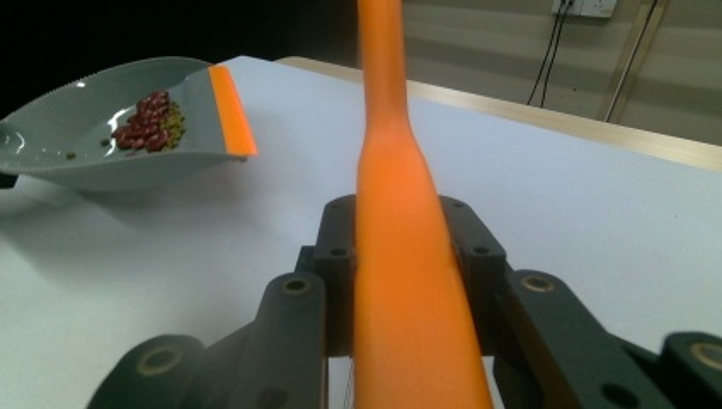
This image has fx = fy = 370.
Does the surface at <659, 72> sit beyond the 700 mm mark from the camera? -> Yes.
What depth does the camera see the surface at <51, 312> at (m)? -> Approximately 0.19 m.
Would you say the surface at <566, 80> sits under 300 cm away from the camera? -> Yes.
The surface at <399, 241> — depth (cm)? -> 9 cm.
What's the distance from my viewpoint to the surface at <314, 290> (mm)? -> About 70 mm.
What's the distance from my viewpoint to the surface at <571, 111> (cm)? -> The depth is 128 cm.
